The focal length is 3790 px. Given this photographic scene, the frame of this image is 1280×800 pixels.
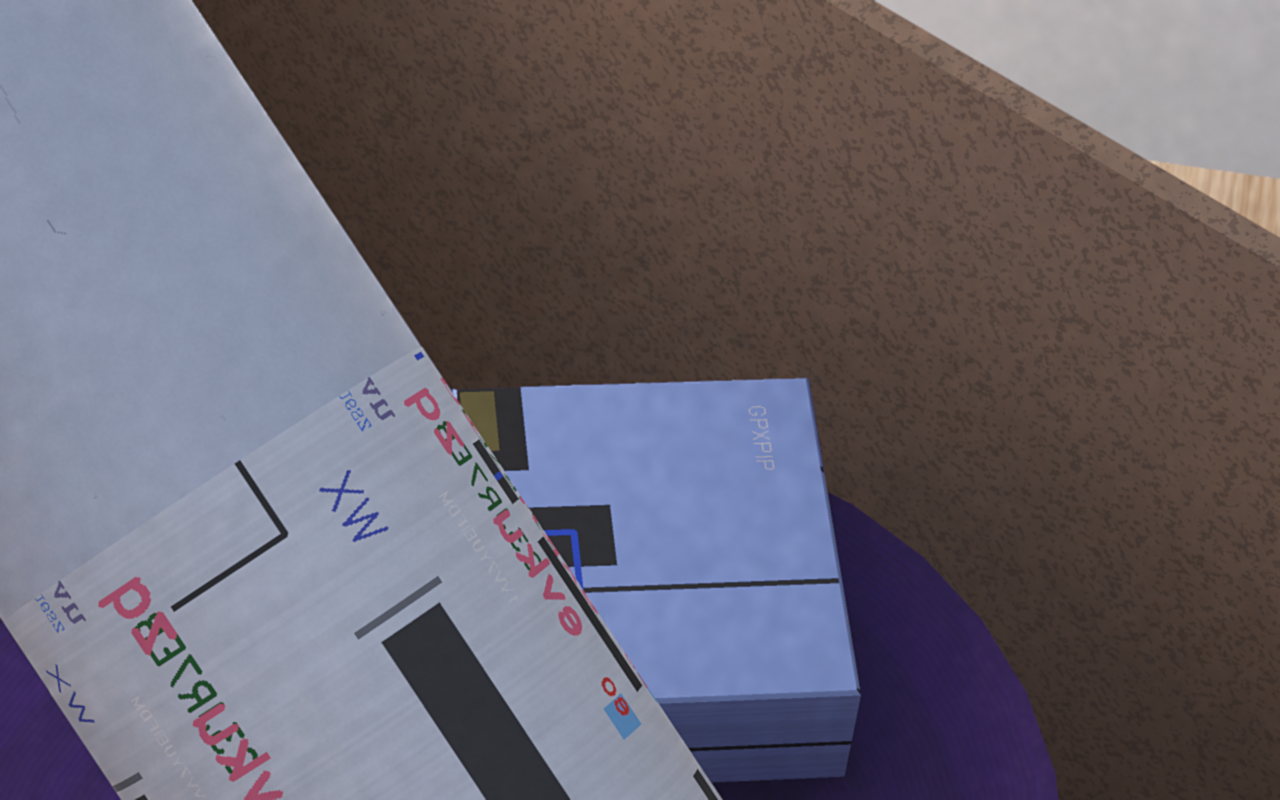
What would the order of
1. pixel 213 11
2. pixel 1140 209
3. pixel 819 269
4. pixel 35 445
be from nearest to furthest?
pixel 35 445 → pixel 1140 209 → pixel 819 269 → pixel 213 11

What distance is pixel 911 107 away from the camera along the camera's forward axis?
0.798m

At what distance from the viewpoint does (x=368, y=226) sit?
98.5 centimetres

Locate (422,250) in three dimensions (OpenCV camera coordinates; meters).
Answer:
(-0.056, -0.038, 0.973)

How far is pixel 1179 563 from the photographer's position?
2.731 feet

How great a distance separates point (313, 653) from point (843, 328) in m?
0.264

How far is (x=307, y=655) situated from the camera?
62.8cm

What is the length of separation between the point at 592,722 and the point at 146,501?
0.085m

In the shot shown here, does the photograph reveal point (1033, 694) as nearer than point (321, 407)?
No

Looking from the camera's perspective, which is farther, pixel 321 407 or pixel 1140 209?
pixel 1140 209

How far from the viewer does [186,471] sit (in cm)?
62.7

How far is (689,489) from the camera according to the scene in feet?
2.556

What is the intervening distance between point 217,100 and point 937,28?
0.632 metres

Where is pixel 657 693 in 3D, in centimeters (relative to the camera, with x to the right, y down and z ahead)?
(0.3, 5.8, 74.6)

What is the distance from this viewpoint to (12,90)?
62.8 cm

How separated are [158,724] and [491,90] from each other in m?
0.301

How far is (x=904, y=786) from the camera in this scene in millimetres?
771
